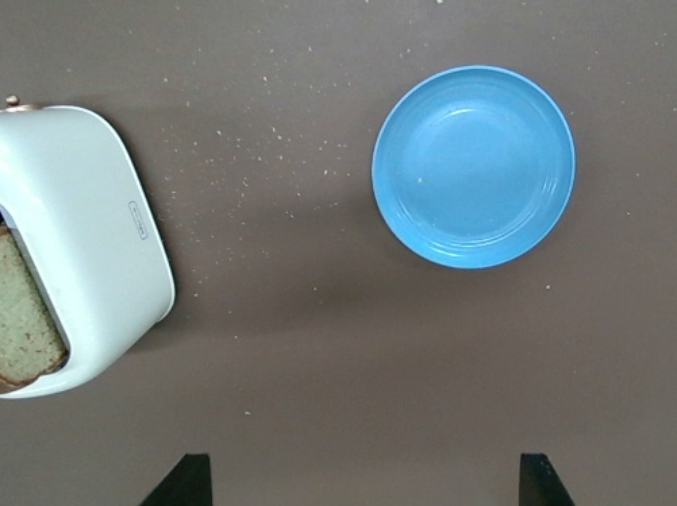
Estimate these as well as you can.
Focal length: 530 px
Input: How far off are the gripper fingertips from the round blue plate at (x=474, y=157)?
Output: I'd put it at 406 millimeters.
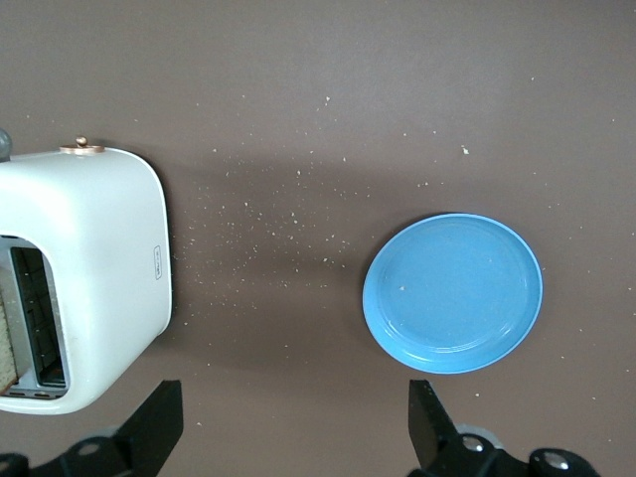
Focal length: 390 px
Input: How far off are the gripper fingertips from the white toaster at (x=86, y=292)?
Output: I'd put it at 228 millimeters.
